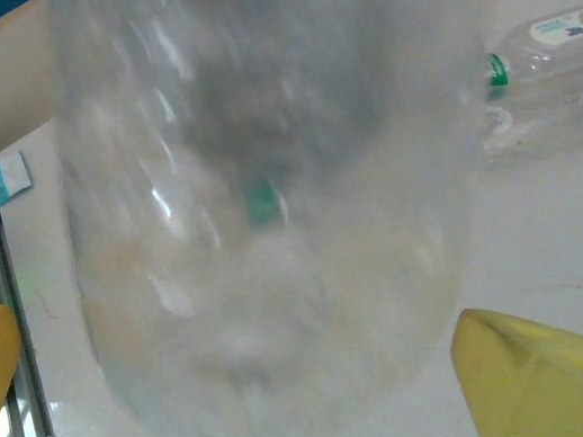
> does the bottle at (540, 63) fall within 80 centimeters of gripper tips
Yes.
